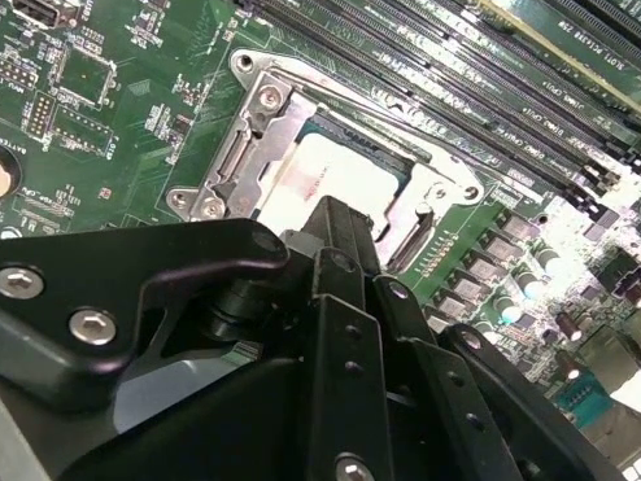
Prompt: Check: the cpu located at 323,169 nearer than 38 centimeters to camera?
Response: Yes.

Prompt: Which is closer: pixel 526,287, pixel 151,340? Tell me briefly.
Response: I'd say pixel 151,340.

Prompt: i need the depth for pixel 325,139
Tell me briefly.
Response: Around 17.7 centimeters.

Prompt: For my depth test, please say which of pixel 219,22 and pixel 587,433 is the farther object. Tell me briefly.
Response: Pixel 587,433 is further away.

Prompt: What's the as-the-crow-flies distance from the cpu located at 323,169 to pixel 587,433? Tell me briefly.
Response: Close to 17.8 centimeters.

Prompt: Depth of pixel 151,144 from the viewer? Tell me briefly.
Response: Depth: 18.4 centimeters.

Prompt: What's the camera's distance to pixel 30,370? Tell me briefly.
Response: Estimated at 6.5 centimeters.

